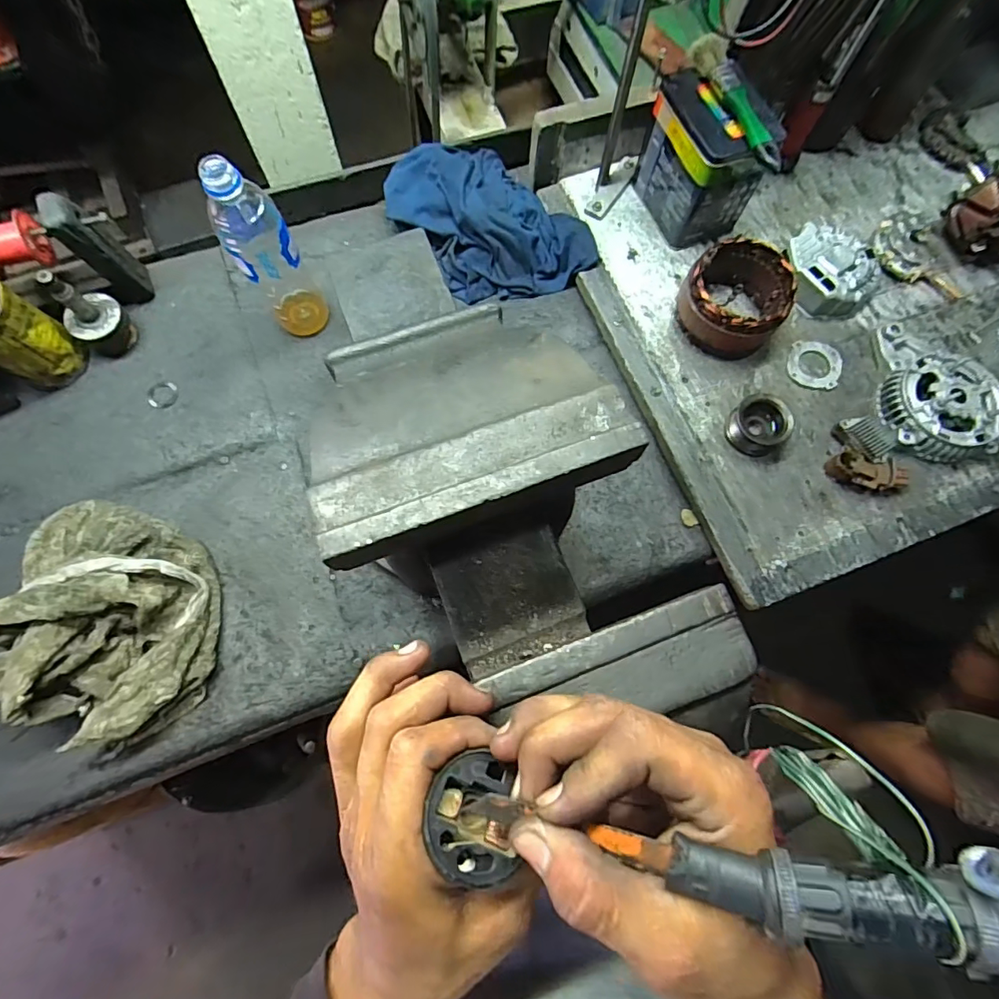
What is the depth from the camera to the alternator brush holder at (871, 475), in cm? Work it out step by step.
Edge pixels: (825, 463), (909, 482)
Actual size across the view ≈ 9.1 cm
Size in pixels = √((909 - 825)² + (482 - 463)²) = 86 px
Focal length ≈ 510 px
Distance from the camera = focal length · actual size / size in pixels = 510 · 9.1 / 86 = 54.0 cm
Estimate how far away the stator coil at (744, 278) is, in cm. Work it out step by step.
Edge pixels: (736, 238), (736, 359)
Actual size across the view ≈ 13.7 cm
Size in pixels = 359 - 238 = 121 px
Distance from the camera = focal length · actual size / size in pixels = 510 · 13.7 / 121 = 57.7 cm
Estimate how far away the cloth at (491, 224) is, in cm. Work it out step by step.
Edge pixels: (394, 163), (561, 291)
Actual size across the view ≈ 26.0 cm
Size in pixels = √((561 - 394)² + (291 - 163)²) = 210 px
Distance from the camera = focal length · actual size / size in pixels = 510 · 26.0 / 210 = 63.1 cm
